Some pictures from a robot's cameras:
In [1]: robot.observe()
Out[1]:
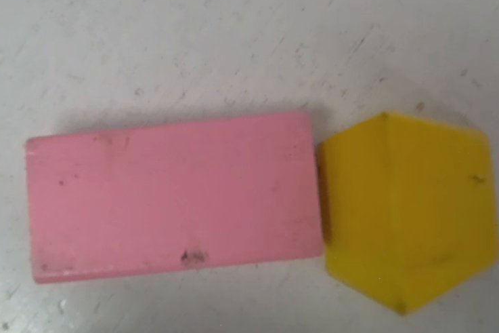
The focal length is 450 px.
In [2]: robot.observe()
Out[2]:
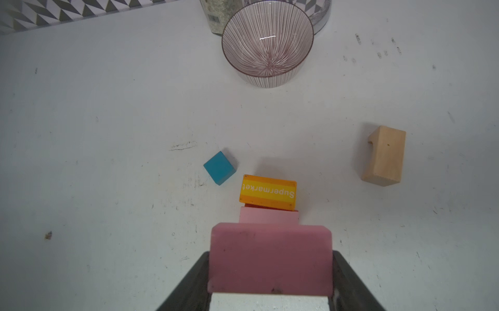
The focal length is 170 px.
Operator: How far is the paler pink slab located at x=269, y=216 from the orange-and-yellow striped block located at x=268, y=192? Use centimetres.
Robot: About 2.4 cm.
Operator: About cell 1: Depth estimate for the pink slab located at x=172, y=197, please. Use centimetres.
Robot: About 8.7 cm.
